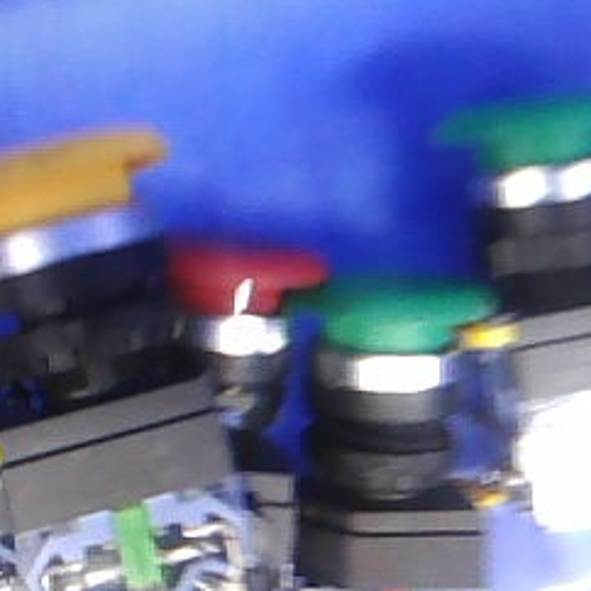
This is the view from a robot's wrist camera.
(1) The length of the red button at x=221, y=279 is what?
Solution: I'd guess 2.4 cm.
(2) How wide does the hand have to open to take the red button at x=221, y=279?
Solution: My estimate is 1.0 cm.
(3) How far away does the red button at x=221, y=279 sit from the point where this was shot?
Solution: Somewhere near 19.8 cm.
